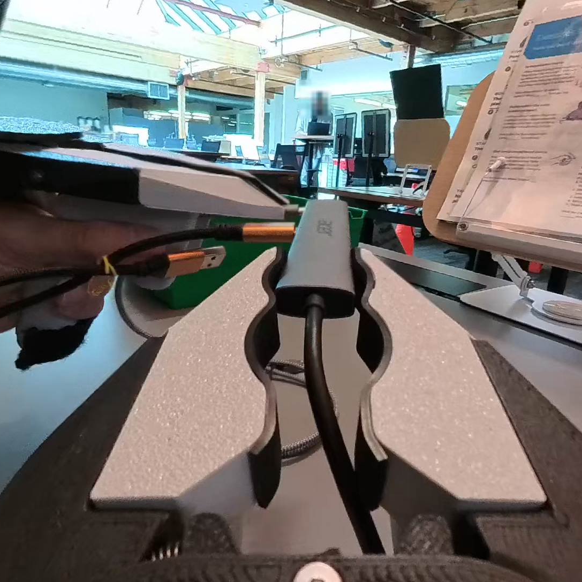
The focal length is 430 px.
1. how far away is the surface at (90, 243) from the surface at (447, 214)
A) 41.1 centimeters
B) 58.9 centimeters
A
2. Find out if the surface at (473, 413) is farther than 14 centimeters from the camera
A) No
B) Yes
A
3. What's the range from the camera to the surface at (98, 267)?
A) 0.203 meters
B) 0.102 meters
A
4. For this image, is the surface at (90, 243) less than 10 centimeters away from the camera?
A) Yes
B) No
B
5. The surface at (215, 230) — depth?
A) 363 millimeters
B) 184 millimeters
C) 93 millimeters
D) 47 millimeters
B
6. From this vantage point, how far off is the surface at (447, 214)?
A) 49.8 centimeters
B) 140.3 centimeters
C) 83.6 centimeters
A
